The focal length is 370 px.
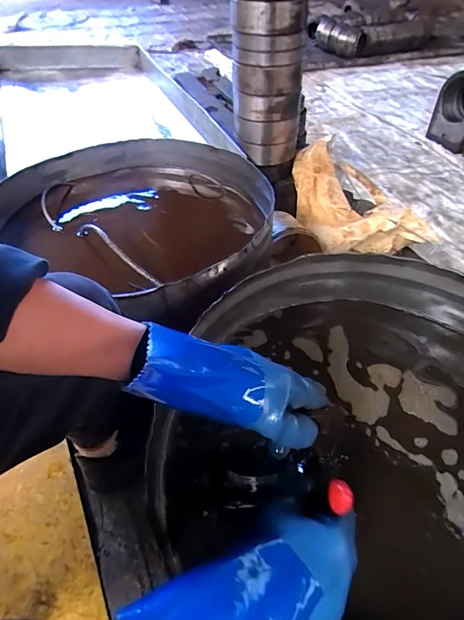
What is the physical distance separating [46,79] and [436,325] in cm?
184.9

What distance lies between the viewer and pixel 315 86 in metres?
1.715

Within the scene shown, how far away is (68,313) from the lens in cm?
31.5

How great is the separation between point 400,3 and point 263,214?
1.751 meters

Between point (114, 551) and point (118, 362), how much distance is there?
491mm

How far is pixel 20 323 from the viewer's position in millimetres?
303

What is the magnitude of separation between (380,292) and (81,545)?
655 mm

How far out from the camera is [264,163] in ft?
3.397

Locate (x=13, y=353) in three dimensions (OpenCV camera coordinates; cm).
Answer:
(-17.3, 3.5, 29.8)

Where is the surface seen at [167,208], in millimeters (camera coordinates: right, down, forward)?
(-164, -259, 953)

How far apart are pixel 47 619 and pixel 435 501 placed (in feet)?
1.943

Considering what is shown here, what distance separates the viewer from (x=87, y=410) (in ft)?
1.507

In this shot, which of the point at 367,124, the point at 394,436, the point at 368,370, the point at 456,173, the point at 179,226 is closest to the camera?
the point at 394,436

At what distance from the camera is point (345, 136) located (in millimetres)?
1416

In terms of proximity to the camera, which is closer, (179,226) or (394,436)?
(394,436)

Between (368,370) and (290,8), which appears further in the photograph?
(290,8)

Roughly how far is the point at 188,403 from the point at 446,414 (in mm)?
376

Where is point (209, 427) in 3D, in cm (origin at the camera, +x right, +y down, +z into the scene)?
(-2.9, 15.6, 49.0)

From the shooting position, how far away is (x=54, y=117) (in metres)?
1.682

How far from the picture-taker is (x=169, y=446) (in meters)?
0.474

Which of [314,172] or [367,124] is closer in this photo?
[314,172]

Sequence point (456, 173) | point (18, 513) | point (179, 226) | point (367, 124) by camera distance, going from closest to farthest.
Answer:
point (18, 513), point (179, 226), point (456, 173), point (367, 124)

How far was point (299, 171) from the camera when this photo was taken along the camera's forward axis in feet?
3.475
